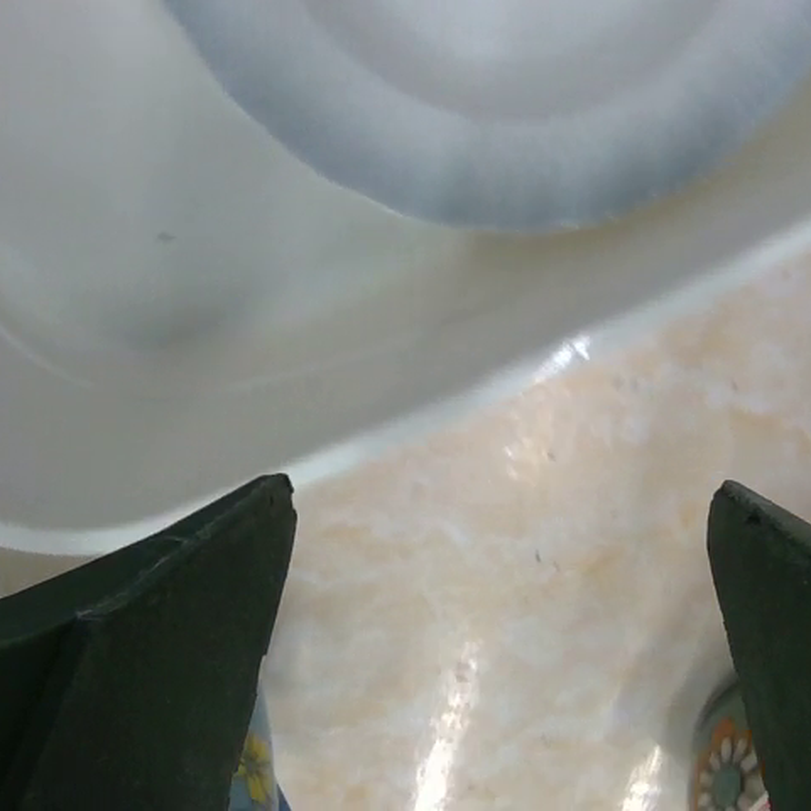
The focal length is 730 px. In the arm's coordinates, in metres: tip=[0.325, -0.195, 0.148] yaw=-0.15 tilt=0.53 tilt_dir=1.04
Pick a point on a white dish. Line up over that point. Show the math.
White dish: pixel (504, 114)
Where the gripper would land: (451, 406)
Offset right in the picture ~ 0.027 m
Offset up in the picture ~ 0.073 m
Picture right, in the arm's axes = (cos(yaw), sin(yaw)) = (cos(-0.15), sin(-0.15)) = (0.989, -0.149)
Picture up, in the arm's axes = (-sin(yaw), cos(yaw)) = (0.149, 0.989)
Move = offset right * picture right + offset up * picture up = 0.027 * (0.989, -0.149) + 0.073 * (0.149, 0.989) = (0.038, 0.068) m
New position = tip + move = (0.325, -0.195) + (0.038, 0.068) = (0.363, -0.127) m
Length of the move = sqrt(0.038**2 + 0.068**2) = 0.078 m
Lined up to begin with (within 0.02 m)? 0.078 >= 0.02, so no
